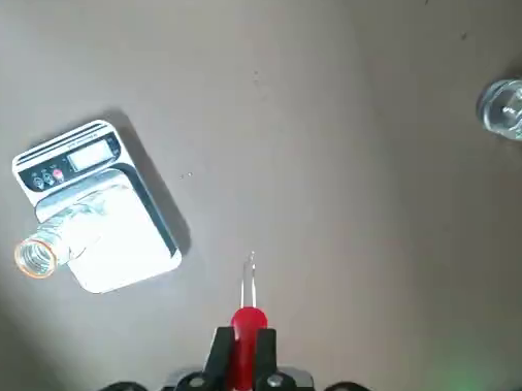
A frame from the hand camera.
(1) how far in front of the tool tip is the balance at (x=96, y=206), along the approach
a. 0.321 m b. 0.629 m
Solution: a
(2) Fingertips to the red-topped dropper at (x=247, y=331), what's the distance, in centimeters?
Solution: 0.6 cm
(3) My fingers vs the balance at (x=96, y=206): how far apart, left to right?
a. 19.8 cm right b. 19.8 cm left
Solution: b
